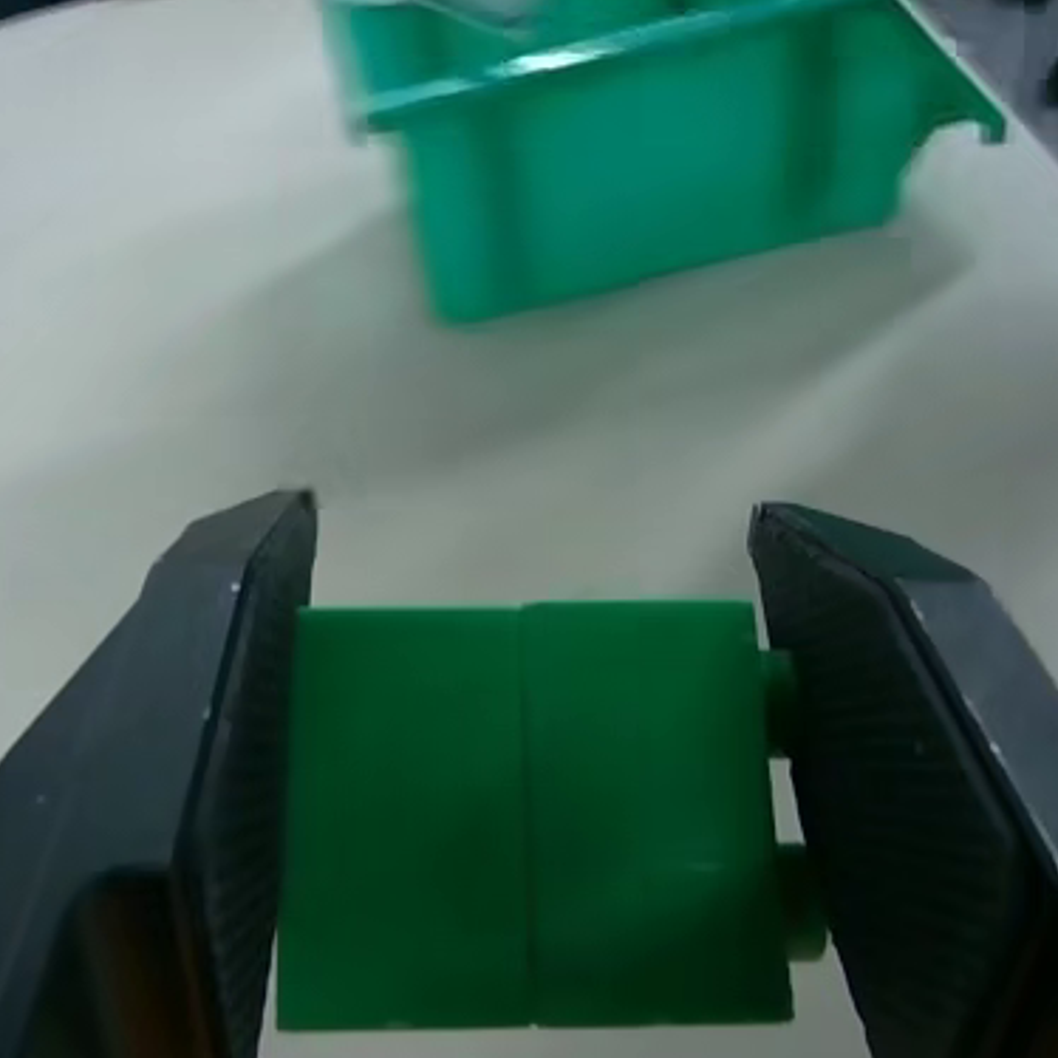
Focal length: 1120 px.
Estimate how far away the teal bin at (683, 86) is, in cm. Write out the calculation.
Physical size: about 13.4 cm
Endpoints: (401, 151), (925, 31)
Apparent size = sqrt((925 - 401)^2 + (151 - 31)^2) = 538 px
Depth = focal length * physical size / apparent size = 1120 * 13.4 / 538 = 27.9 cm
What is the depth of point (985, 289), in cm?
29.8
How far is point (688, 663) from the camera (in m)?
0.087
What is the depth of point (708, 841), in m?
0.085
